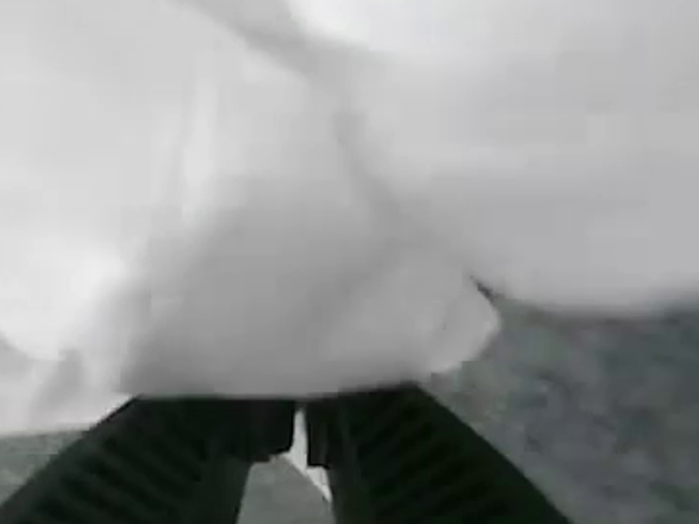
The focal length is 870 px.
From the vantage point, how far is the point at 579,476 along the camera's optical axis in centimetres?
17.1

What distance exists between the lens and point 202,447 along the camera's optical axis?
0.105 meters

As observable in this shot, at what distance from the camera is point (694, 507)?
173 millimetres

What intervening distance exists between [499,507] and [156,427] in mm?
42

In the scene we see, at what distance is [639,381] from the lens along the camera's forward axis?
15.2 centimetres

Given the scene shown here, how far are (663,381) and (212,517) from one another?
0.086 m

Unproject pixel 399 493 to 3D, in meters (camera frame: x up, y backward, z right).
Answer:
(-0.026, -0.099, 0.005)

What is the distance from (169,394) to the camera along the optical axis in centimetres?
11.4

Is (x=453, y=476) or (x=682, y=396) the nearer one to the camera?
(x=453, y=476)

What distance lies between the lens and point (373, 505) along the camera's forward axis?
9.8 cm

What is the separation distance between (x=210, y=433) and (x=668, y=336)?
0.079 m

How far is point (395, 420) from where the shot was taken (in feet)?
0.364

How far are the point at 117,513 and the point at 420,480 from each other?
0.033m

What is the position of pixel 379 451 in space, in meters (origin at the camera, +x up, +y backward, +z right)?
(-0.023, -0.106, 0.004)

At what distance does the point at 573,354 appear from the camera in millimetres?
149

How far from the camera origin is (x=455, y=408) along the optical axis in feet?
0.529

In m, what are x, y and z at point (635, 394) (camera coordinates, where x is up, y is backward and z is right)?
(-0.023, -0.155, 0.050)
